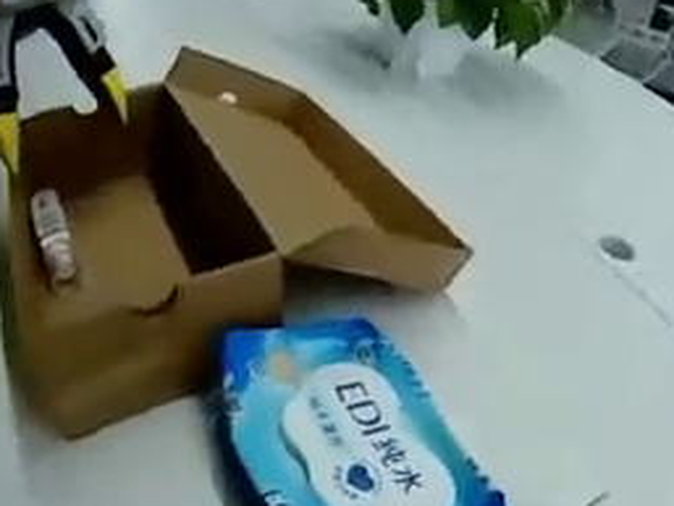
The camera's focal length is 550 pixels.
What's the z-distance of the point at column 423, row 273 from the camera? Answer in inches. Looks like 15.1 in.
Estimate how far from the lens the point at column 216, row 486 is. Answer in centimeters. That's 29.0 cm.
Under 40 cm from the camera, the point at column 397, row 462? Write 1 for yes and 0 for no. 1
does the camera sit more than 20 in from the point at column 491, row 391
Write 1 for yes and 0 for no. 0
